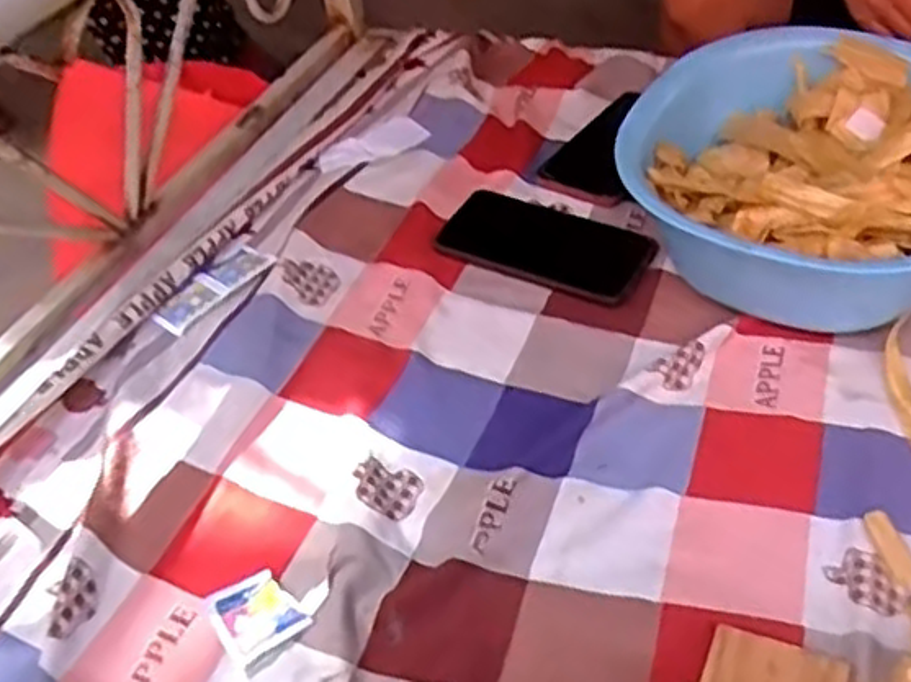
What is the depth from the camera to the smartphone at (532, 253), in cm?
77.3
